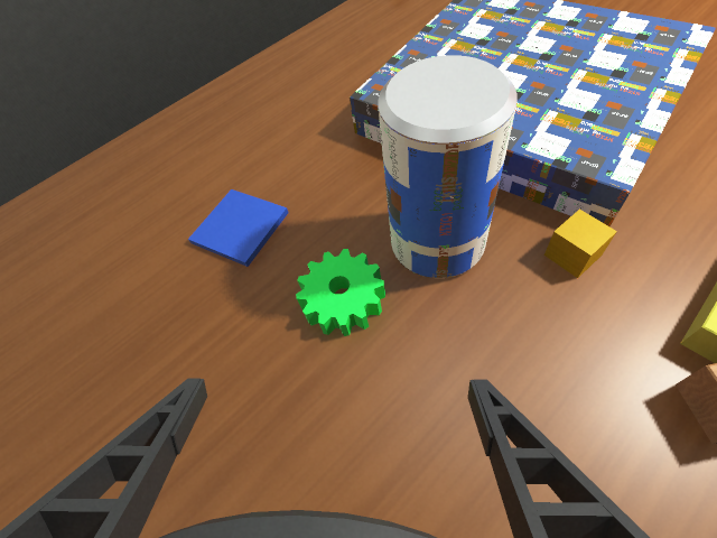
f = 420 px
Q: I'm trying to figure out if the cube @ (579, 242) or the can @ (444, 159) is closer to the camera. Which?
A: can
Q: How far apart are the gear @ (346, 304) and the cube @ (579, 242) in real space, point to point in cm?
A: 14.8
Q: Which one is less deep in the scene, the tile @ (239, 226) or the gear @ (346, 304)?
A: gear
